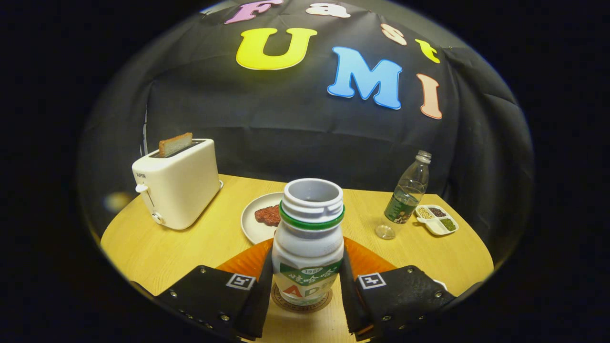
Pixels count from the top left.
[request] Distance of the white juice bottle at [309, 238] from the lens? Reply in plain English.
[reply] Somewhere near 3.5 in.
[request] Distance of the white plate at [255, 224] from the lens? Reply in plain English.
[reply] Somewhere near 11.8 in.
[request] Distance of the surface at [282, 117] from the lens? Reply in plain English.
[reply] Somewhere near 20.0 in.
[request] Distance of the surface at [367, 176] from the lens? Reply in plain English.
[reply] Somewhere near 27.0 in.
[request] Distance of the white toaster at [176, 188] from the lens? Reply in plain English.
[reply] Somewhere near 8.0 in.
[request] Distance of the surface at [186, 140] from the lens? Reply in plain English.
[reply] Somewhere near 10.8 in.
[request] Distance from camera to the surface at [302, 167] minus distance to the surface at [407, 219]: what is it? Reply in plain English.
[reply] Around 13.1 in, I think.
[request] From where this photo was taken, how far away is the surface at [331, 249]? Reply in plain English.
[reply] 3.7 in or so.
